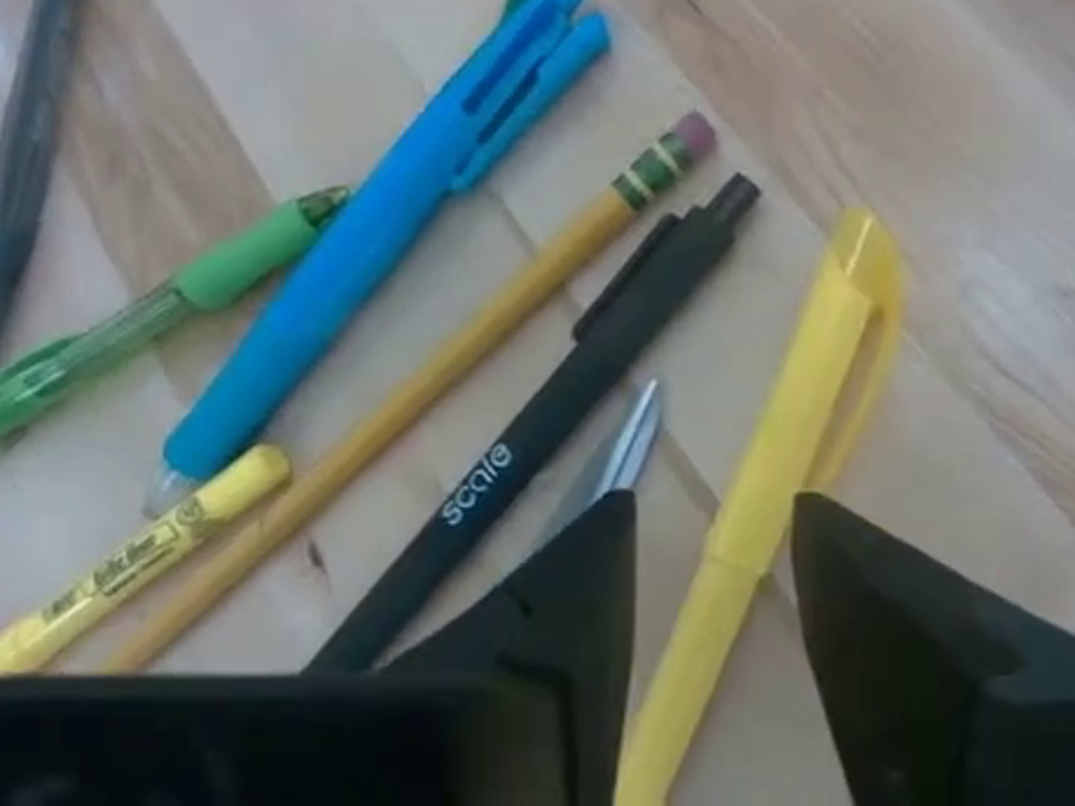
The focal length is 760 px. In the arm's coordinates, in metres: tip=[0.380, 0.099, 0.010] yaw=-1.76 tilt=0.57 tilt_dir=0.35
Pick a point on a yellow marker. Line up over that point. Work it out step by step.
Yellow marker: pixel (40, 634)
Going straight down, the gripper lands at: (741, 513)
Gap right in the image ≈ -0.159 m
Gap up in the image ≈ -0.030 m
Image right, in the arm's axes = (cos(yaw), sin(yaw)) = (cos(-1.76), sin(-1.76)) = (-0.188, -0.982)
Image up, in the arm's axes = (-sin(yaw), cos(yaw)) = (0.982, -0.188)
Move = gap right × image right + gap up × image up = -0.159 × (-0.188, -0.982) + (-0.030) × (0.982, -0.188) = (0.000, 0.162) m
Goal = tip + move = (0.380, 0.099) + (0.000, 0.162) = (0.380, 0.261) m
Length of the move = √(0.000² + 0.162²) = 0.162 m
Lined up already (within 0.02 m)? 0.162 ≥ 0.02, so no
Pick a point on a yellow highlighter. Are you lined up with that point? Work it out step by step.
Yellow highlighter: pixel (844, 342)
Going straight down, the gripper lands at: (741, 513)
Gap right in the image ≈ 0.018 m
Gap up in the image ≈ 0.029 m
Image right, in the arm's axes = (cos(yaw), sin(yaw)) = (cos(-1.76), sin(-1.76)) = (-0.188, -0.982)
Image up, in the arm's axes = (-sin(yaw), cos(yaw)) = (0.982, -0.188)
Move = gap right × image right + gap up × image up = 0.018 × (-0.188, -0.982) + 0.029 × (0.982, -0.188) = (0.025, -0.023) m
Goal = tip + move = (0.380, 0.099) + (0.025, -0.023) = (0.405, 0.076) m
Length of the move = √(0.025² + (-0.023)²) = 0.034 m
Lined up (within 0.02 m)? 0.034 ≥ 0.02, so no
